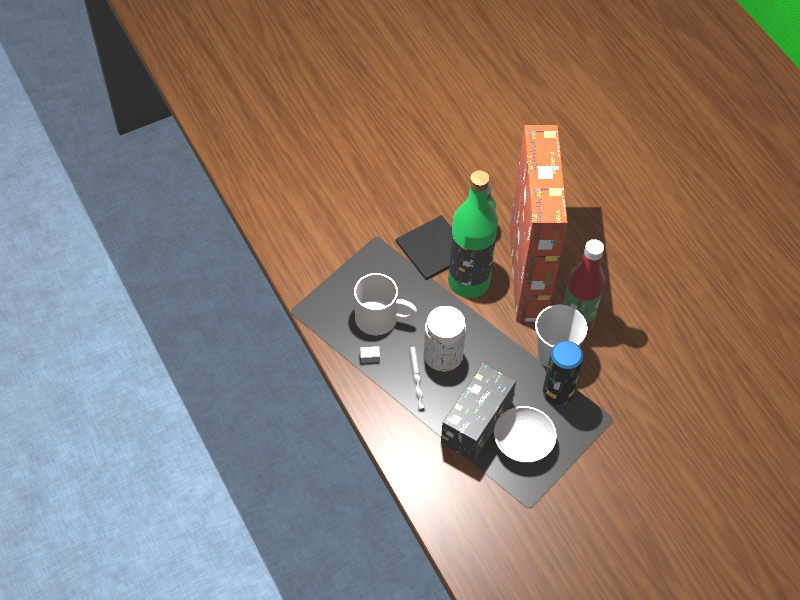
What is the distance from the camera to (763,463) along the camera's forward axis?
87.54 inches

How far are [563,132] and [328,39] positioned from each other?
0.522m

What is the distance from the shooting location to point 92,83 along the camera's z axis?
3488mm

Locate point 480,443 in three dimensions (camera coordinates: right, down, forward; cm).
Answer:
(13.2, 23.5, 219.0)

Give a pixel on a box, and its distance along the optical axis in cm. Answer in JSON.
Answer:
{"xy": [477, 412], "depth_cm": 217.9}

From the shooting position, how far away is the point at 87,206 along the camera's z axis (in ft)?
10.744

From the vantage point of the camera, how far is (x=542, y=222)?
2113 millimetres

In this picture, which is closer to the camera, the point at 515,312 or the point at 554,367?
the point at 554,367

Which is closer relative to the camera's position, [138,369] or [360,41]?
[360,41]

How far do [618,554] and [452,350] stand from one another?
0.429m

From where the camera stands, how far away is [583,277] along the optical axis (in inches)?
87.36

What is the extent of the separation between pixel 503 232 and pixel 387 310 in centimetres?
31.5

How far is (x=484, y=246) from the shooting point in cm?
226.1

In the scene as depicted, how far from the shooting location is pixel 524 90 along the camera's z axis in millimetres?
2655

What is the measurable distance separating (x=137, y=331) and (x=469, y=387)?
44.94 inches

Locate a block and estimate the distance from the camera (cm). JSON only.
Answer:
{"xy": [369, 354], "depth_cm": 229.9}

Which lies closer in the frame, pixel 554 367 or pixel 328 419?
pixel 554 367

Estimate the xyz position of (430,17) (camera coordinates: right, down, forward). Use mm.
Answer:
(63, -583, 2758)

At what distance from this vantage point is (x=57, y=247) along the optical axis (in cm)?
320.8
